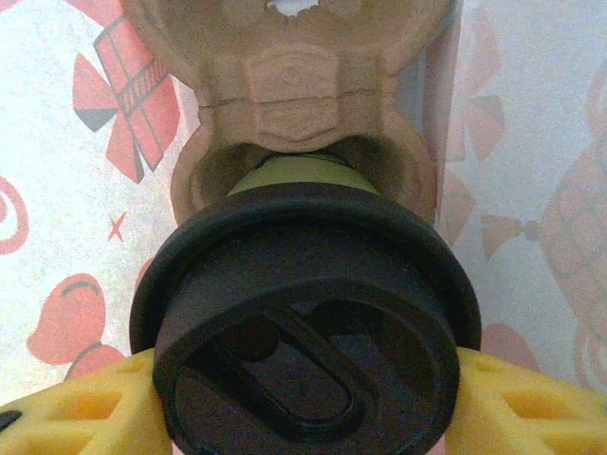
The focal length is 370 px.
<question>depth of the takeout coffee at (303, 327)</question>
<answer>74mm</answer>
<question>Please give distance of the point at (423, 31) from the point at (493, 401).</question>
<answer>110mm</answer>
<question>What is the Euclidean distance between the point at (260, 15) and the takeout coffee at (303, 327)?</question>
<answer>123mm</answer>
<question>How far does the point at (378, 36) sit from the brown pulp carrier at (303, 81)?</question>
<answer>31mm</answer>
